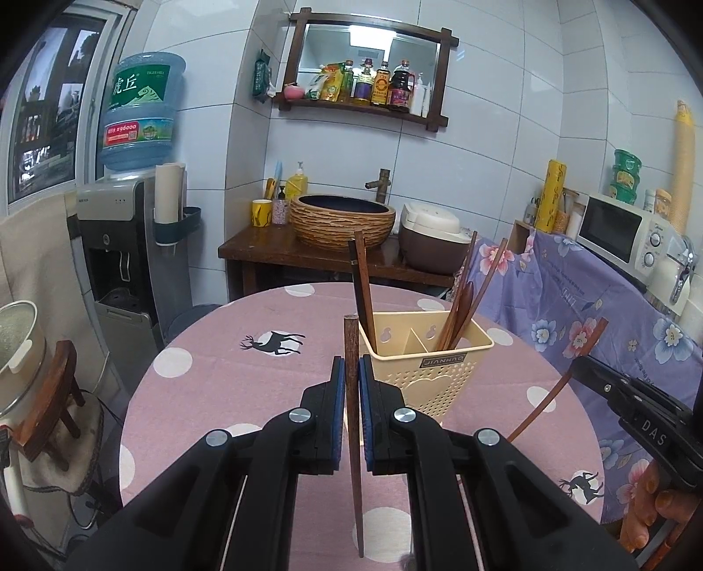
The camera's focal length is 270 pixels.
Of point (x=207, y=170) and point (x=327, y=525), the more remote from the camera is point (x=207, y=170).
Point (x=332, y=190) and point (x=472, y=412) differ in depth, and the closer of them is point (x=472, y=412).
The estimated depth of point (x=284, y=206) from the camera is 105 cm.
Straight-line distance, point (x=284, y=206) to point (x=207, y=170): 38 cm.
From where the picture was taken, point (x=197, y=280) is about 93 cm away.
